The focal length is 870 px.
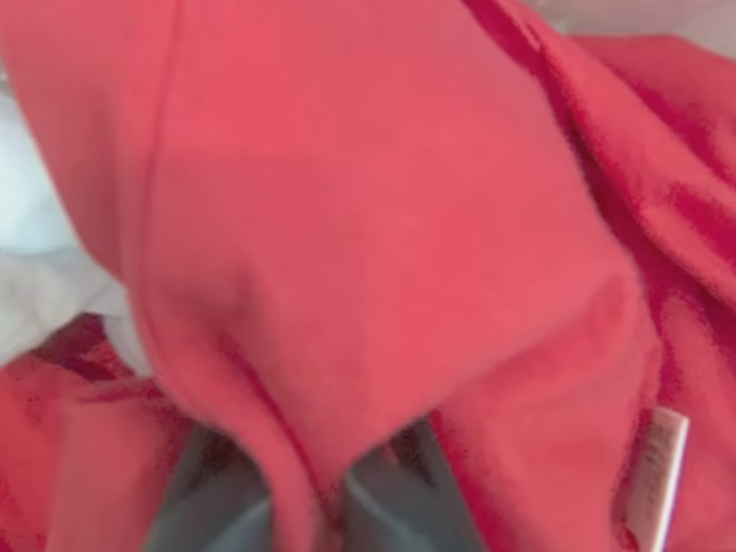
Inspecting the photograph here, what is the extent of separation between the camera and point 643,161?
141mm

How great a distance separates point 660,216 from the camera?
14.2cm

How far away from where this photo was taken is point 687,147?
0.15 m

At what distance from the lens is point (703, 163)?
14.5cm

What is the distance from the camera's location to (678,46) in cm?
15.3

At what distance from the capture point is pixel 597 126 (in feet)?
0.46

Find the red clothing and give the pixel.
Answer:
(303,147)

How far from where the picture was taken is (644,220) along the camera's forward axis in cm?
14.1
